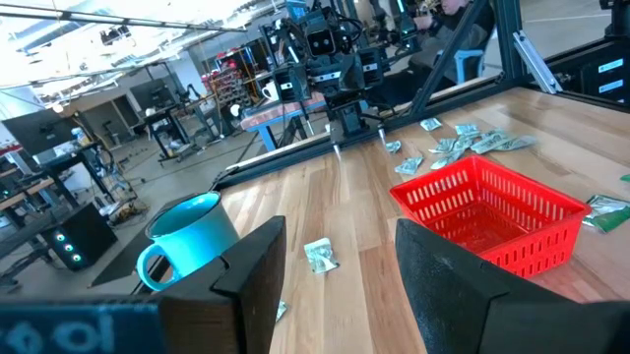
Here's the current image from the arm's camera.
the red basket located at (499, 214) distance to camera (m) ... 0.343
the teal mug ahead of fingertips along the gripper's pointing direction (m) ... 0.266
the red basket L/R of the fingertips ... right
the teal mug left/right of gripper ... left
